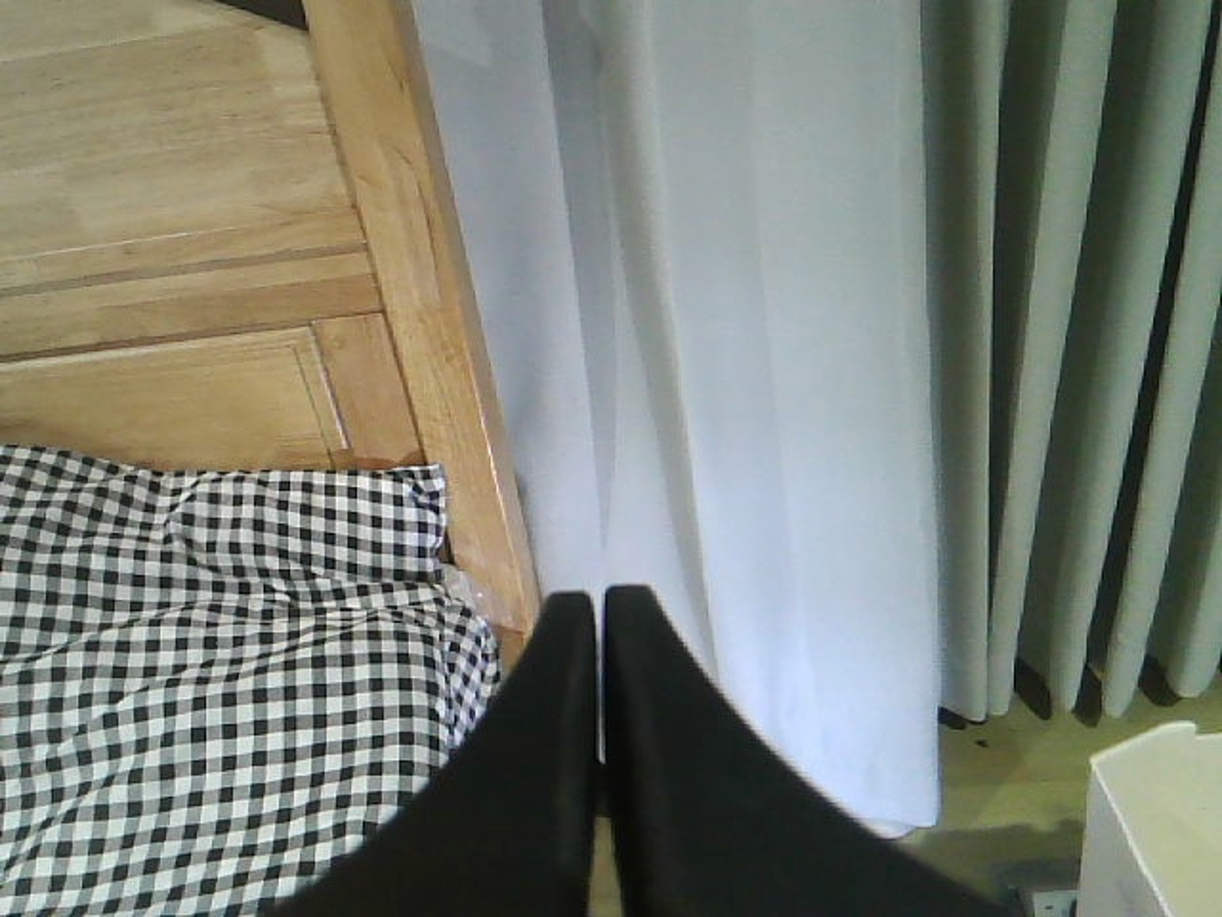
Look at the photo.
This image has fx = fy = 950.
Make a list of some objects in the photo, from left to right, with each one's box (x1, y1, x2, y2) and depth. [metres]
- black white checkered cloth: [0, 447, 498, 915], 0.684 m
- wooden bed frame: [0, 0, 538, 657], 0.755 m
- white curtain: [414, 0, 1222, 833], 0.861 m
- green curtain: [922, 0, 1222, 718], 0.874 m

